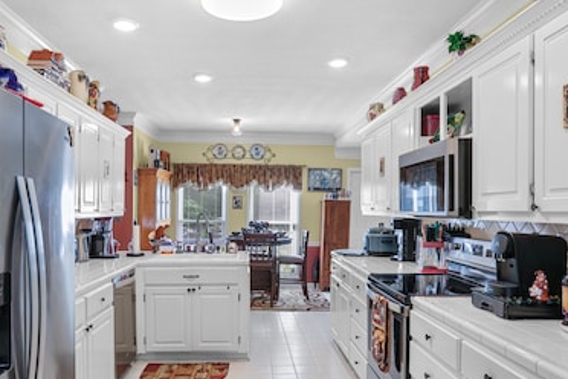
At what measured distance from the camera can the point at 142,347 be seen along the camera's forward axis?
371cm

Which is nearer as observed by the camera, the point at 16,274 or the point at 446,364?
the point at 16,274

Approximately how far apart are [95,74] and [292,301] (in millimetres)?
3925

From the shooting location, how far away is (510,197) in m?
2.15

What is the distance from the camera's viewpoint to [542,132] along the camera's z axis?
1956 millimetres

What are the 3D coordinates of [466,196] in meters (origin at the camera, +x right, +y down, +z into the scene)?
(1.00, 0.05, 2.60)

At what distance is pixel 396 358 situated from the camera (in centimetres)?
243

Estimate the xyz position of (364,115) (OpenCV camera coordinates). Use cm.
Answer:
(98, -90, 586)

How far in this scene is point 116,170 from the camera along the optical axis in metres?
4.30

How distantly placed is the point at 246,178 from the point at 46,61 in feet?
15.2

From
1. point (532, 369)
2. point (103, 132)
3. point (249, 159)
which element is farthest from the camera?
point (249, 159)

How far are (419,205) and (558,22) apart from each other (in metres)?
1.43

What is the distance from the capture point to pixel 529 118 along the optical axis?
6.72 ft

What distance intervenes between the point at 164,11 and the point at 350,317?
2572 millimetres

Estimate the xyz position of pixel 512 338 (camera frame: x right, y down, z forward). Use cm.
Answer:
(75, 50, 154)

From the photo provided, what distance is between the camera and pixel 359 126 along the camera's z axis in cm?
626

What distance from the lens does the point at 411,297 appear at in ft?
7.51

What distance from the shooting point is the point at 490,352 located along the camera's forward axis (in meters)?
1.58

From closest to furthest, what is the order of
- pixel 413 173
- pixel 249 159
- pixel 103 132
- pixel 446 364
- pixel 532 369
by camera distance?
1. pixel 532 369
2. pixel 446 364
3. pixel 413 173
4. pixel 103 132
5. pixel 249 159

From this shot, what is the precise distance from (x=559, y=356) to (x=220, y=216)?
21.5 ft

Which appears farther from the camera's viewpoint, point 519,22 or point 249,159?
point 249,159

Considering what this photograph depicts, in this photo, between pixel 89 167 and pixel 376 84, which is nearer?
pixel 89 167

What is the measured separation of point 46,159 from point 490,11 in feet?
8.29
